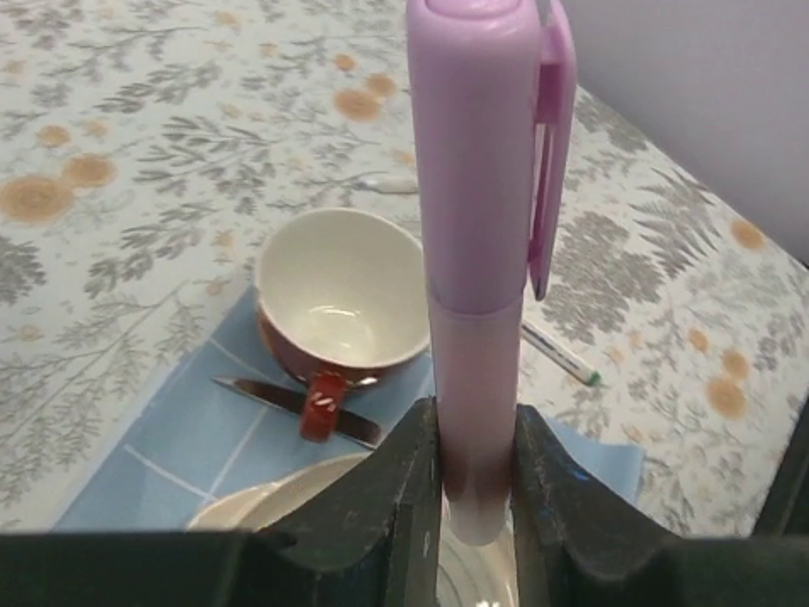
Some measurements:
<question>Would it be incorrect to say the pink pen at (x=490, y=70) sits farther from the lens than the white pen at (x=551, y=347)?</question>
<answer>yes</answer>
<question>In image coordinates where y increases downward, which object has the bigger y value: the white pen at (x=551, y=347) or the pink pen at (x=490, y=70)?</question>
<answer>the white pen</answer>
